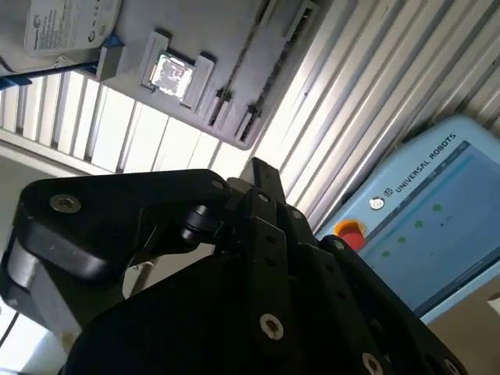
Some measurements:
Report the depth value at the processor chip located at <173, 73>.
303mm
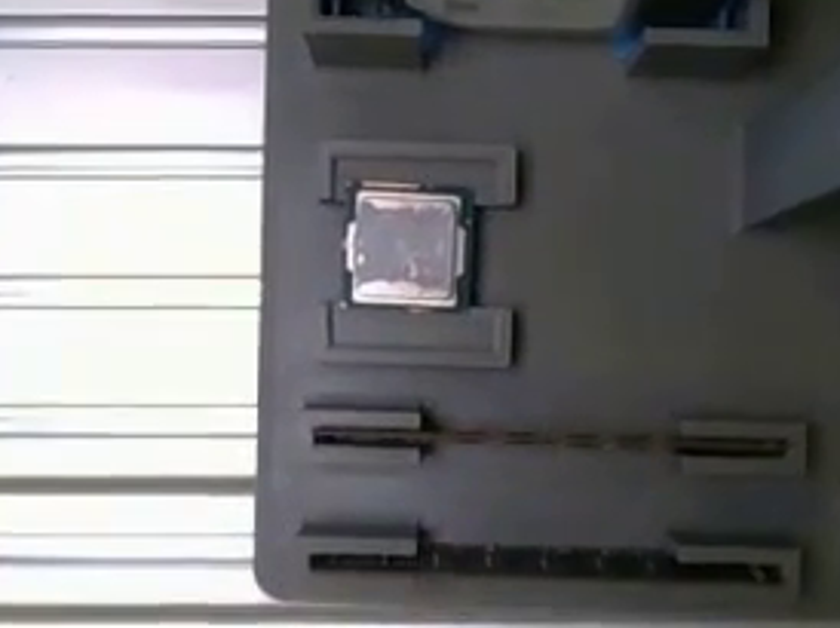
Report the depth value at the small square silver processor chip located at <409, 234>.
349mm
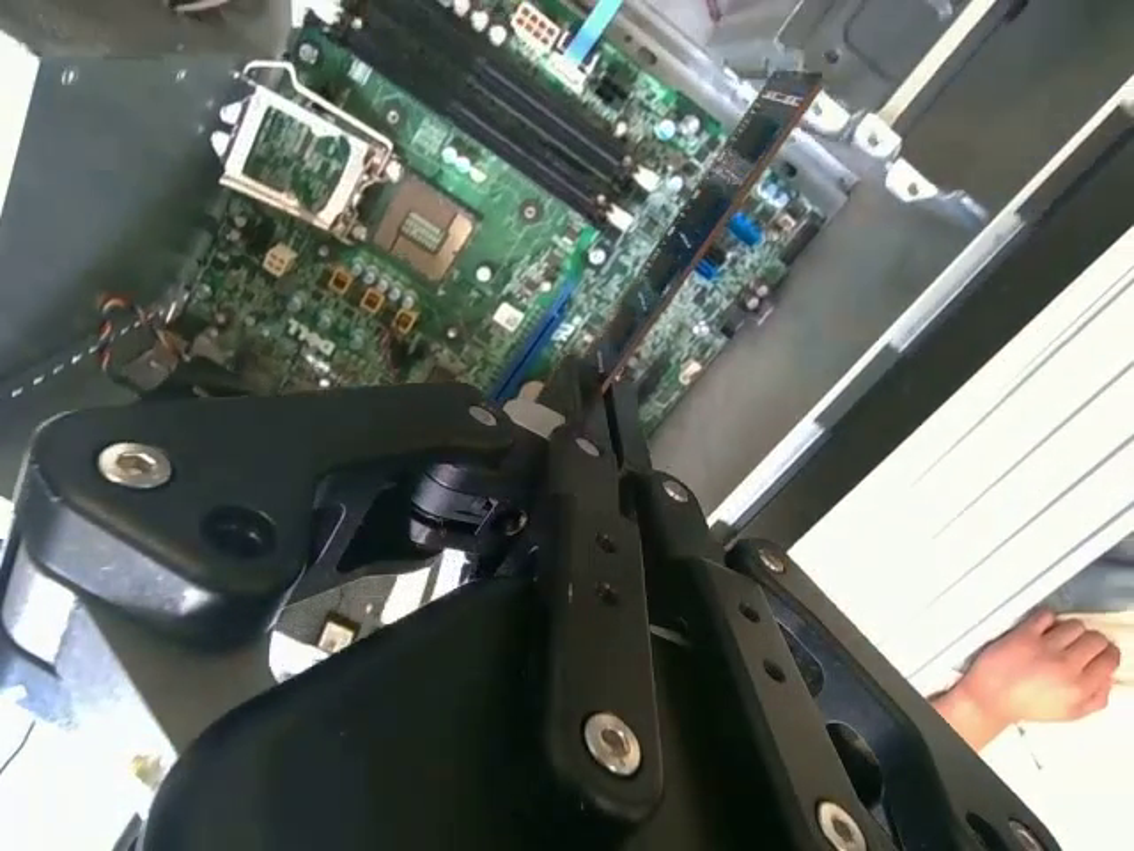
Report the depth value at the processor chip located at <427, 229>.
344mm
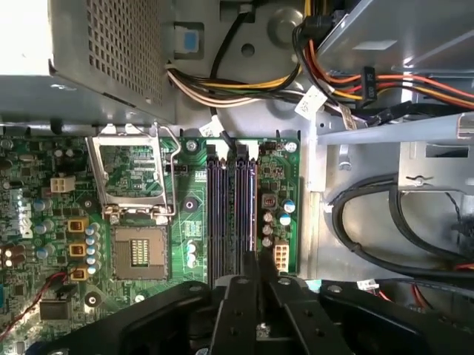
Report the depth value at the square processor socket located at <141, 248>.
219mm
